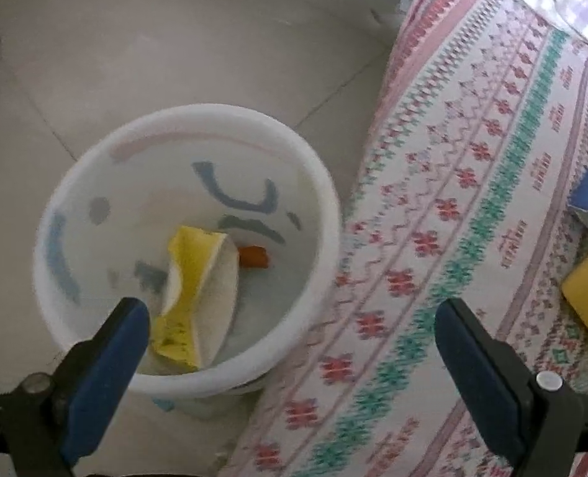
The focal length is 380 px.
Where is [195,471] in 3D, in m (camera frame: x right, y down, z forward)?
(-0.121, 0.294, 0.403)

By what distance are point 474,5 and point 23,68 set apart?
2.762 ft

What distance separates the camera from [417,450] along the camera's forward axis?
16.2 cm

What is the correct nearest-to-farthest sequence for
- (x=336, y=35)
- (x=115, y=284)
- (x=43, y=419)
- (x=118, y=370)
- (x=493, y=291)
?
1. (x=43, y=419)
2. (x=118, y=370)
3. (x=493, y=291)
4. (x=115, y=284)
5. (x=336, y=35)

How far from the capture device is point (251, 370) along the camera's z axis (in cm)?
16.6

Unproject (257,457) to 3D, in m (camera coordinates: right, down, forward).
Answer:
(-0.017, 0.106, 0.162)

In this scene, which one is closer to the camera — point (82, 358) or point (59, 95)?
point (82, 358)

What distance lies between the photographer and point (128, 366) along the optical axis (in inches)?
3.60

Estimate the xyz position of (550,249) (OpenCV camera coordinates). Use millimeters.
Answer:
(166, 11, 208)

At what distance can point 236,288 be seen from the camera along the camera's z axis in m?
0.347

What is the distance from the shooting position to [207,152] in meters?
0.273

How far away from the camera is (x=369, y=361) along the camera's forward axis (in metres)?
0.178

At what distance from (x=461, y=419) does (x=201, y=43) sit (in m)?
0.726

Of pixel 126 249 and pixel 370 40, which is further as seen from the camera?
pixel 370 40

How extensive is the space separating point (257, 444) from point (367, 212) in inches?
5.31

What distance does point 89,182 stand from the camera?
0.231 metres

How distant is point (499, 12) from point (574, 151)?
0.544 ft

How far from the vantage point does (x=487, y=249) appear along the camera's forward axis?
204 mm

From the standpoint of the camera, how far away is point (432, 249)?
202mm

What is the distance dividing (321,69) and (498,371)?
66.7 centimetres

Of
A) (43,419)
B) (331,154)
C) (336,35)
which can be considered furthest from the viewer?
(336,35)

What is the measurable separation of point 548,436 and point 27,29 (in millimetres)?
1070

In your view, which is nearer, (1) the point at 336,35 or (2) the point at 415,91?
(2) the point at 415,91
